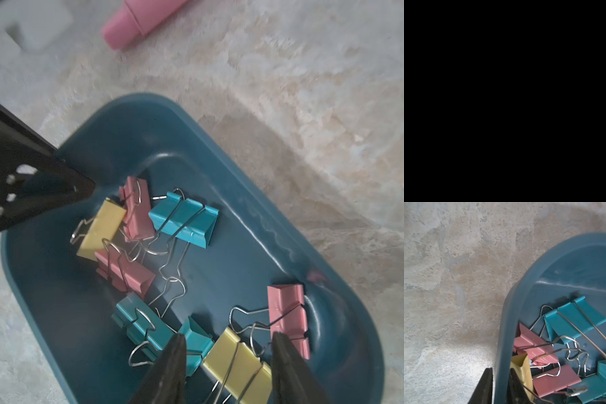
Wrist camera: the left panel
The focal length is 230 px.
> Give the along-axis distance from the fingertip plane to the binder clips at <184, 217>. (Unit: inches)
Something like 4 inches.
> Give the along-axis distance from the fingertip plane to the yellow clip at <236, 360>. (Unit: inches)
Something like 2 inches.
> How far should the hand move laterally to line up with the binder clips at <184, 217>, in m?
I'd say 0.04 metres left.
